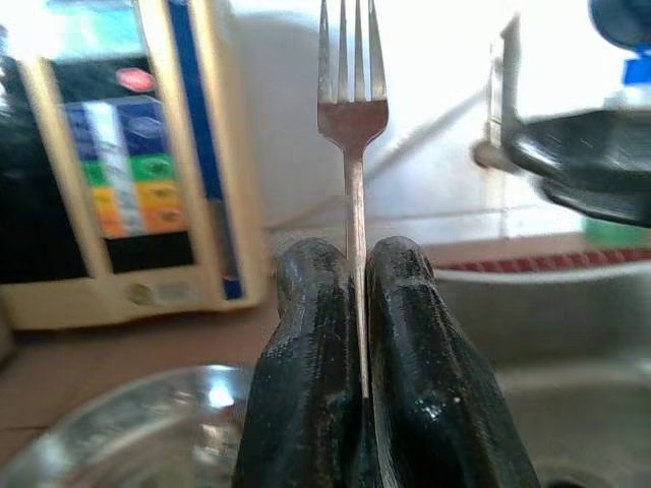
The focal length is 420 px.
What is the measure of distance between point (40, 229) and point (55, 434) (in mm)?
168

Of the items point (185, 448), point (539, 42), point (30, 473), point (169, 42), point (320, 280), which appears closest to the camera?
point (320, 280)

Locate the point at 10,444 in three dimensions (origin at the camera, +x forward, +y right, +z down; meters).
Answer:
(0.257, -0.200, 0.127)

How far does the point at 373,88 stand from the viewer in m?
0.118

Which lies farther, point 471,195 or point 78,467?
point 471,195

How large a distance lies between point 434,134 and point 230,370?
0.356m

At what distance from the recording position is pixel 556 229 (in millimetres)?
527

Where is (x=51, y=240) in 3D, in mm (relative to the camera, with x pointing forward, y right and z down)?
(321, -219, -2)

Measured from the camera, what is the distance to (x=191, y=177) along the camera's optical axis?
12.44 inches

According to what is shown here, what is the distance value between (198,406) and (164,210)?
151 millimetres

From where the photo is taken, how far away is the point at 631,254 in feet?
1.501

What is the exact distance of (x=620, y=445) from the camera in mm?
404

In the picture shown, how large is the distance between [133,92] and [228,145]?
0.247ft

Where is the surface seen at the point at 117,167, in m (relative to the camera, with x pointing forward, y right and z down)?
(0.308, -0.159, -0.057)

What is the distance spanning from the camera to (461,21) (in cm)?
44.4

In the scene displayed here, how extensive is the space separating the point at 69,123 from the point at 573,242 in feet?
1.759

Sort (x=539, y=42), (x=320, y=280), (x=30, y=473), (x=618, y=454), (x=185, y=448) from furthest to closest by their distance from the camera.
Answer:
(x=539, y=42) → (x=618, y=454) → (x=185, y=448) → (x=30, y=473) → (x=320, y=280)

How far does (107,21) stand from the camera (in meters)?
0.279

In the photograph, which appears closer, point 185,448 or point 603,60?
point 185,448

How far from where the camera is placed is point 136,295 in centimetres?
34.1

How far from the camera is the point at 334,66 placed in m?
0.122

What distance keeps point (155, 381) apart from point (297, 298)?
226 millimetres

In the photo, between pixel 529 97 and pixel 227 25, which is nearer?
pixel 227 25
